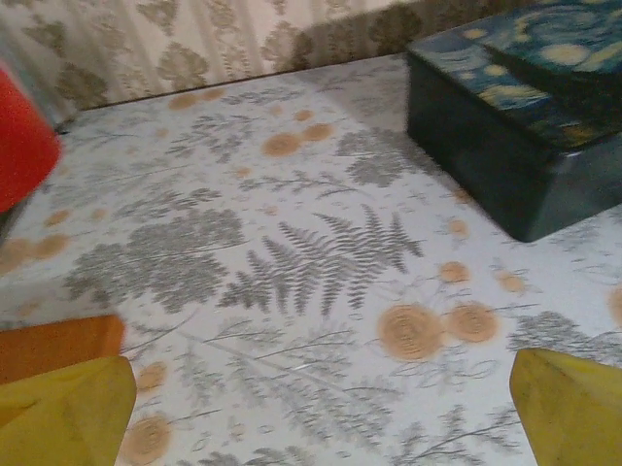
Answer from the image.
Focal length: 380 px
Query: What would it take, sideways and vertically, for the arm to point at the box @ (516, 146)?
Options: 128 millimeters to the left, then 17 millimeters up | 128 millimeters to the right, then 17 millimeters up
Result: 128 millimeters to the right, then 17 millimeters up
Query: Looking down the gripper's axis, how far ahead of the tips is the box @ (516, 146)?
Options: 174 millimeters | 714 millimeters | 352 millimeters | 86 millimeters
Result: 174 millimeters
